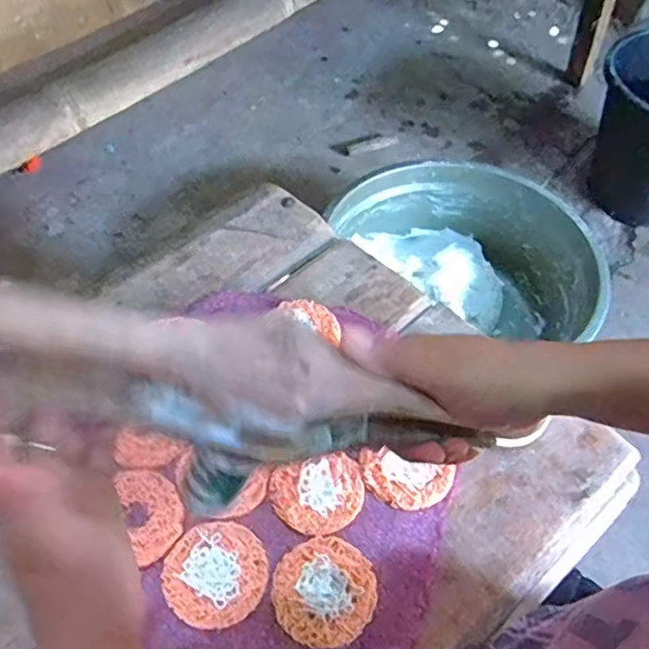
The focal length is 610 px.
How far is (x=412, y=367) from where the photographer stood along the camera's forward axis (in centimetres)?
30.4

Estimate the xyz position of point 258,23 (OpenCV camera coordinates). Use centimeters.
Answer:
(-9.5, -43.6, 91.5)

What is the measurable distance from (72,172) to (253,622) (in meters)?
1.068

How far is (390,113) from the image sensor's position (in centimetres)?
139.5

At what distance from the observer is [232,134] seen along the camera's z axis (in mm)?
1367

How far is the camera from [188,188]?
4.063ft

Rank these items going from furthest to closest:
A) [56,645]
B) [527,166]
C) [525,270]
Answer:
[527,166]
[525,270]
[56,645]

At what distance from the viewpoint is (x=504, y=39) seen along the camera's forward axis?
1583 mm

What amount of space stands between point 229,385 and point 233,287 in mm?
411

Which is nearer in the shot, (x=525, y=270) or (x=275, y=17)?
(x=275, y=17)

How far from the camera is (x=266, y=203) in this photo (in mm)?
731

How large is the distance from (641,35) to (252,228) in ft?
2.943

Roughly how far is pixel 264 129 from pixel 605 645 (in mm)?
1269

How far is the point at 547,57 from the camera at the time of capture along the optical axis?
156.6 cm

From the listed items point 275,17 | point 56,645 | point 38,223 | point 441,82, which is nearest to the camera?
point 56,645

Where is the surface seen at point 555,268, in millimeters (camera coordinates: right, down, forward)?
(379, -91, 1007)

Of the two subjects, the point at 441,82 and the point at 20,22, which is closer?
the point at 20,22

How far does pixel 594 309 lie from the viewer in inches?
33.16

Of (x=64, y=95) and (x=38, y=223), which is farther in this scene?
(x=38, y=223)

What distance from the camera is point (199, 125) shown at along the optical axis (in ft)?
4.503

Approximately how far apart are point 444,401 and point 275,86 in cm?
128.7

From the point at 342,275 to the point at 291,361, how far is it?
1.312ft

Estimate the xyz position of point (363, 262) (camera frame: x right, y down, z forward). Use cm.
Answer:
(4.4, -6.9, 68.5)
